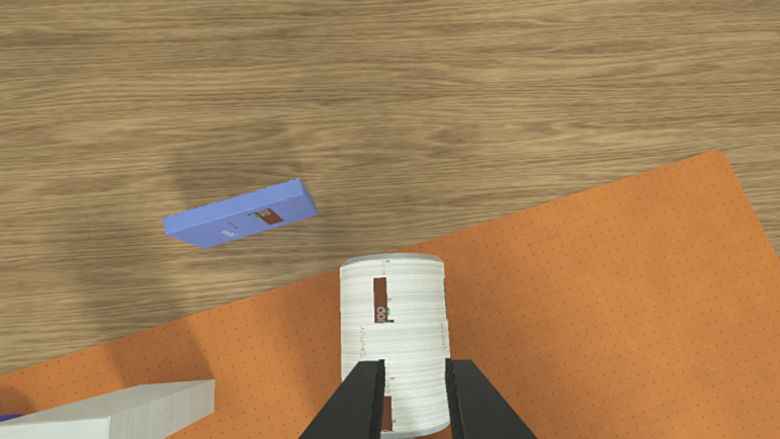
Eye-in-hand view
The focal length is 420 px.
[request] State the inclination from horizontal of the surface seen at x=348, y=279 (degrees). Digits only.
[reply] 54
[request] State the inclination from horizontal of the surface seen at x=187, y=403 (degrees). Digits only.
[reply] 90
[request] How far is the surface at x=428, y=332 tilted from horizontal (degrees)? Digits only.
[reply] 35
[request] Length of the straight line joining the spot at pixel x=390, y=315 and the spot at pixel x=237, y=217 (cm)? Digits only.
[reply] 12.8
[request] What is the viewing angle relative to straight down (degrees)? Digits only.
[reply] 13
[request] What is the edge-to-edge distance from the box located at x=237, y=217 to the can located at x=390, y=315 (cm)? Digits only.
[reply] 5.2
